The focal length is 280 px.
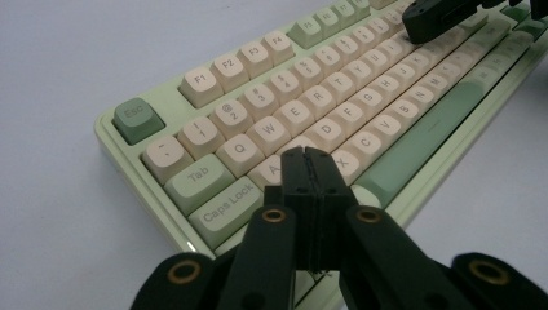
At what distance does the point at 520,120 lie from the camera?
0.204 metres

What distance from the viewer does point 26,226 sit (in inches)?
5.42

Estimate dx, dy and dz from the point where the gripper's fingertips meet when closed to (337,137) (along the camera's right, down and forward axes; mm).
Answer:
(23, -17, 32)

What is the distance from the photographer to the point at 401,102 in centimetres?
16.4

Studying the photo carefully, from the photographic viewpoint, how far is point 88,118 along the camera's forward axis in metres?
0.179

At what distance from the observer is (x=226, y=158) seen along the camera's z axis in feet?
0.438

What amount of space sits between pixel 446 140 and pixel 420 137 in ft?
0.074

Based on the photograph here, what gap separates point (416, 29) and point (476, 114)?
67 mm

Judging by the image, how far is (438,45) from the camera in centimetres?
20.0

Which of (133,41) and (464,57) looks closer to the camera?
(464,57)

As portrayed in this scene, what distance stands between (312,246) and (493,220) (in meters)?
0.141

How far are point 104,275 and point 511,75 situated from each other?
27.9cm

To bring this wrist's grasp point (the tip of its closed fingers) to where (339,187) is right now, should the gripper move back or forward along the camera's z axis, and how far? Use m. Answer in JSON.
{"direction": "back", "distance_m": 0.037}

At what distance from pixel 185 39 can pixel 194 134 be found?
135mm

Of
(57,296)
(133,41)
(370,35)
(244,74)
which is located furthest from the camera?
(133,41)

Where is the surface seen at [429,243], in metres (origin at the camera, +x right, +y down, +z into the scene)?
(0.082, 0.047, 0.148)

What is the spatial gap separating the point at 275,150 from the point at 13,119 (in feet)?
0.549

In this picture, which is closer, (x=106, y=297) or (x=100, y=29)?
(x=106, y=297)

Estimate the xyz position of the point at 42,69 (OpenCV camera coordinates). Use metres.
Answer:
(-0.167, -0.062, 0.200)

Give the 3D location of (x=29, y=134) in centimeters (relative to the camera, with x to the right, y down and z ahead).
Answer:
(-14.8, -1.2, 16.8)

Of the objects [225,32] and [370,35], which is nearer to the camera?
[370,35]

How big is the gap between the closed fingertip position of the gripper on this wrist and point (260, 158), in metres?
0.030

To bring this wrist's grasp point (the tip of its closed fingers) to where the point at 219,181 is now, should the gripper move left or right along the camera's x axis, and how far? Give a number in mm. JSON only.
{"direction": "left", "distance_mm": 34}

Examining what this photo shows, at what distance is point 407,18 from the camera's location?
184 mm

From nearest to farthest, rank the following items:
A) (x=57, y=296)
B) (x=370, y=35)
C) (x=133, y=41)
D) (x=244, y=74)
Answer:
(x=57, y=296) < (x=244, y=74) < (x=370, y=35) < (x=133, y=41)

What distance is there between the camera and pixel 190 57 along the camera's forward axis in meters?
0.218

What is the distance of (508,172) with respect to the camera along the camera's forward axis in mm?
178
